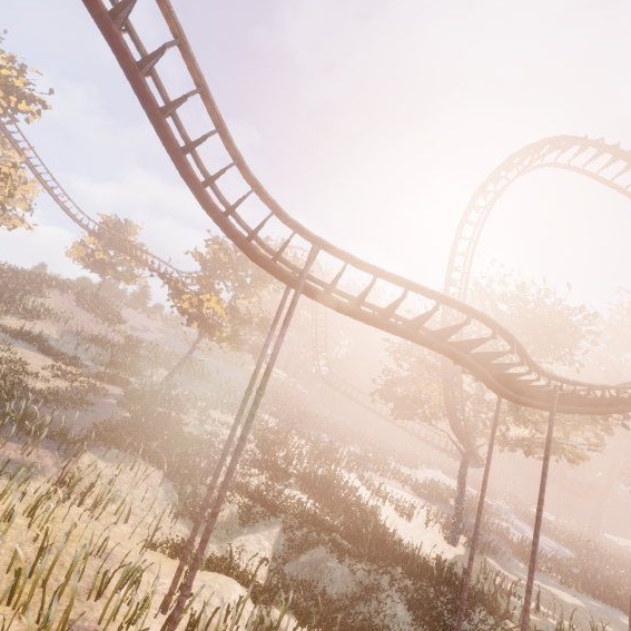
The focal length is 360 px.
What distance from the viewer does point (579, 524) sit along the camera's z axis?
71.7m

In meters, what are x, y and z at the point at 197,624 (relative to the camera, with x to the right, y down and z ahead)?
(-2.66, 6.95, 7.89)

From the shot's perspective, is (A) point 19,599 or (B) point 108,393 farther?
(B) point 108,393

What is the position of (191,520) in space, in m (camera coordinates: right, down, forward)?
(-5.06, 8.36, 14.35)

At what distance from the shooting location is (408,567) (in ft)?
48.7

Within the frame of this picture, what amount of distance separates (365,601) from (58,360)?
2510 cm

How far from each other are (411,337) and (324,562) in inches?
405

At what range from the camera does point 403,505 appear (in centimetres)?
2841

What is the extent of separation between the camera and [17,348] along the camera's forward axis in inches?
954

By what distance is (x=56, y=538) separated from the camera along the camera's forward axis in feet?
29.5

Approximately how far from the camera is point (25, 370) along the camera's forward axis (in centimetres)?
2025

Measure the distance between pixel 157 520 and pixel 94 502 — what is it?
2.51 meters

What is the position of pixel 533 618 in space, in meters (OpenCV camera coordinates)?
(9.96, 13.88, 16.49)

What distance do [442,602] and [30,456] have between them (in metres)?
16.4

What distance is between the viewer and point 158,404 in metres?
25.1

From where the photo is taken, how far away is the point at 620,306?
61.0 m

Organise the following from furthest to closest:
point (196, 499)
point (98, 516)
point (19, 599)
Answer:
point (196, 499), point (98, 516), point (19, 599)

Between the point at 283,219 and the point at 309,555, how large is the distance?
13.2m

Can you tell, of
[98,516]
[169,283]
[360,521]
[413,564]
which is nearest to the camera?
[98,516]

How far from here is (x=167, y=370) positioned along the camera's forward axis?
121 feet

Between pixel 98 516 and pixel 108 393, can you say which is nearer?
pixel 98 516

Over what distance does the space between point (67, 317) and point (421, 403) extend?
36.4m

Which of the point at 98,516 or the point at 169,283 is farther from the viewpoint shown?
the point at 169,283
